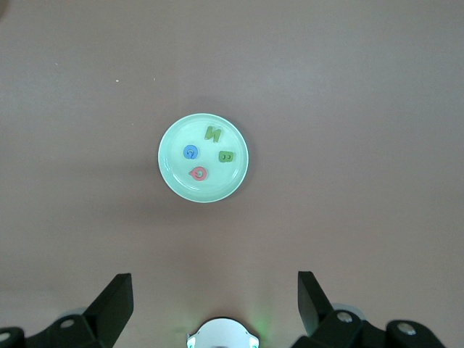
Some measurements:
Operator: Is the green plate located at (204, 151) too wide to be grasped by fingers that can open only to 10 cm?
Robot: Yes.
Operator: Which 3D move takes the small green letter located at (210, 133) to the green plate located at (204, 151), stated as camera left/right, up/down and forward/back distances? Measure in cm.
Robot: left 1.5, then down 4.0, then forward 0.9
